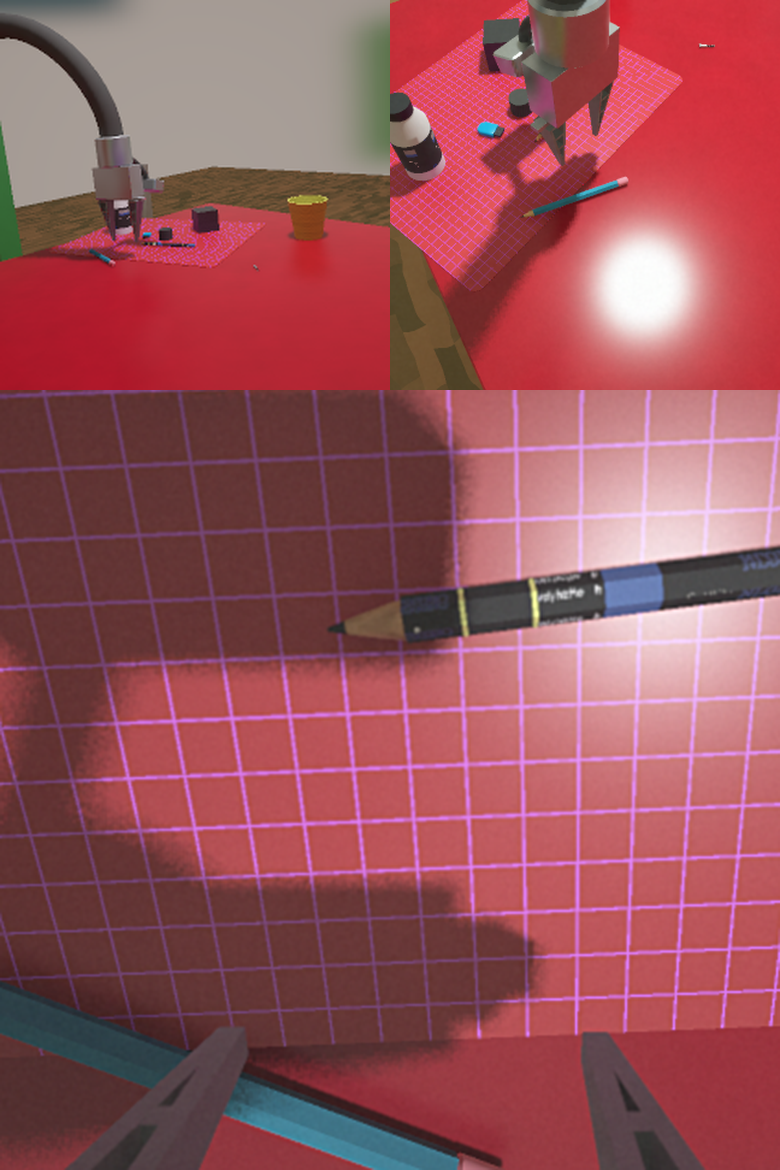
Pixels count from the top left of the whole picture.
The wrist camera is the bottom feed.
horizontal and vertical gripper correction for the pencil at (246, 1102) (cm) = 4 to the left / 3 down
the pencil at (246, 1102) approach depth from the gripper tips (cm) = 2
